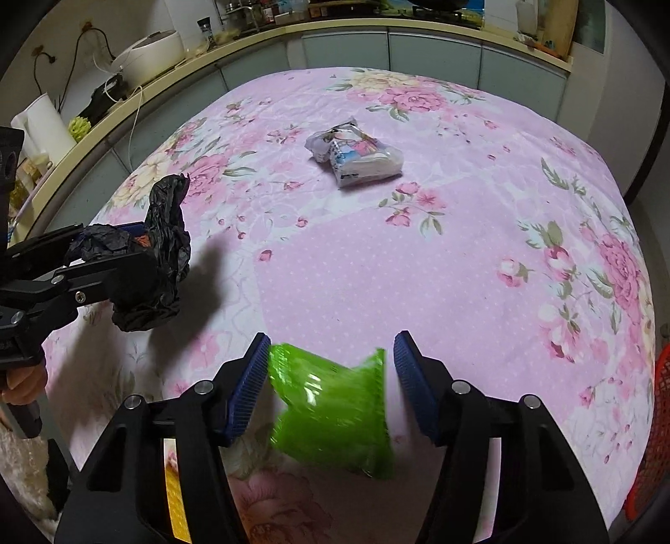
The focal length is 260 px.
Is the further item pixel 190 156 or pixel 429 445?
pixel 190 156

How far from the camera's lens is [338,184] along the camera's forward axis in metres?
0.185

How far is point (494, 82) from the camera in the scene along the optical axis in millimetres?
646

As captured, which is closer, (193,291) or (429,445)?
(429,445)

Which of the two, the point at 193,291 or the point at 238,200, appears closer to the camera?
the point at 193,291

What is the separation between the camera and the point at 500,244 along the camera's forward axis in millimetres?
143

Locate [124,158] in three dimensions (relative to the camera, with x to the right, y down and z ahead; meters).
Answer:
(-0.487, -0.272, 0.410)

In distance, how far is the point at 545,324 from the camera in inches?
4.38

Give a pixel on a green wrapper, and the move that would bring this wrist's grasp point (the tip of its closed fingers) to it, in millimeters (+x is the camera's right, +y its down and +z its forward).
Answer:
[330,406], offset (-2, 13, -42)

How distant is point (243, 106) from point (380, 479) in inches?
17.12

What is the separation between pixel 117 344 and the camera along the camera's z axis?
0.141 meters

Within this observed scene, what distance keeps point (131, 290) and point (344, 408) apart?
107 mm

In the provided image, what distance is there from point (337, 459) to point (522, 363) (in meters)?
0.105

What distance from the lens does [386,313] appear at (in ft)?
0.437

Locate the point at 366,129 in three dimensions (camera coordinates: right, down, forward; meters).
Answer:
(0.033, -0.145, 0.228)

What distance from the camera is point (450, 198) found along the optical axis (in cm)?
16.8

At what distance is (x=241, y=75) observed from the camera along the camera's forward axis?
0.653 m

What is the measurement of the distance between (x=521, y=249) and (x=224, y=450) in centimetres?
21.6
